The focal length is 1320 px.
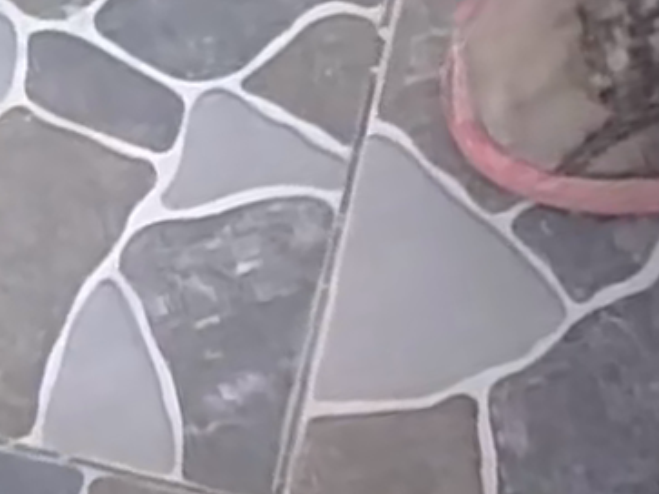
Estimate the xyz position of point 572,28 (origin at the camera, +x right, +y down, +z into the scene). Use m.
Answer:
(0.084, -0.076, 0.476)

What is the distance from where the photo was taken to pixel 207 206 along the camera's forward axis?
490 millimetres

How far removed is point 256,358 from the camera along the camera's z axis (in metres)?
0.482

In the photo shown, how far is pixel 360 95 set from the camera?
0.505 meters

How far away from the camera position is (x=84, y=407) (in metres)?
0.472

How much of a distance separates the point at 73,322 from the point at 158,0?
12.8 cm

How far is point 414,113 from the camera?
0.505 metres

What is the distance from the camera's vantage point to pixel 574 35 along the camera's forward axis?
47.5 centimetres

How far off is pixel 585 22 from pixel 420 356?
0.131 metres

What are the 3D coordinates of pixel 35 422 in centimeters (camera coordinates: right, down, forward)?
(-10.6, 6.3, 46.9)

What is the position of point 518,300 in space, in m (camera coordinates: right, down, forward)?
(0.069, 0.020, 0.498)

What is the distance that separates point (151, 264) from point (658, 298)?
0.613ft

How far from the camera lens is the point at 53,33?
49.7cm

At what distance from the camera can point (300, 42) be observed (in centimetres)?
50.7

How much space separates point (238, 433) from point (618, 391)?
0.456 ft

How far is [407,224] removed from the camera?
0.498 m

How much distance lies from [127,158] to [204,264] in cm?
4.9

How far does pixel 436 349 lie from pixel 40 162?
0.529 feet
